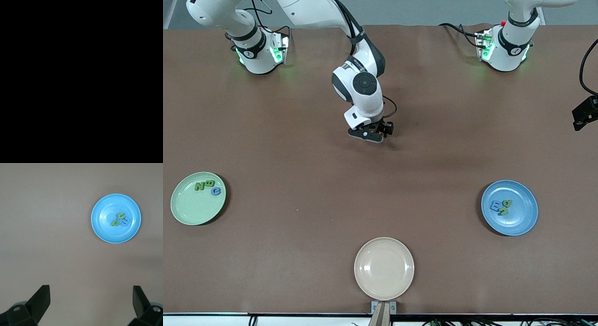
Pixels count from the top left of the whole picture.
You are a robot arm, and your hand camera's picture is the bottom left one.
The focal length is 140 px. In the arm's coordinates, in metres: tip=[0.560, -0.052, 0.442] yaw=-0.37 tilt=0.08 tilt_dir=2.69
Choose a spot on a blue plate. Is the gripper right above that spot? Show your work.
Blue plate: at (102, 227)
Where the gripper would land: (105, 246)
Gap right in the image ≈ -0.011 m
Gap up in the image ≈ 0.077 m
Image right, in the arm's axes = (cos(yaw), sin(yaw)) = (cos(-0.37), sin(-0.37)) = (0.932, -0.362)
Image up, in the arm's axes = (-sin(yaw), cos(yaw)) = (0.362, 0.932)
Move = gap right × image right + gap up × image up = -0.011 × (0.932, -0.362) + 0.077 × (0.362, 0.932) = (0.018, 0.076) m
Target = tip + move = (0.560, -0.052) + (0.018, 0.076) = (0.578, 0.024) m
Distance to move = √(0.018² + 0.076²) = 0.078 m
Lined up (within 0.02 m)? 0.078 ≥ 0.02, so no
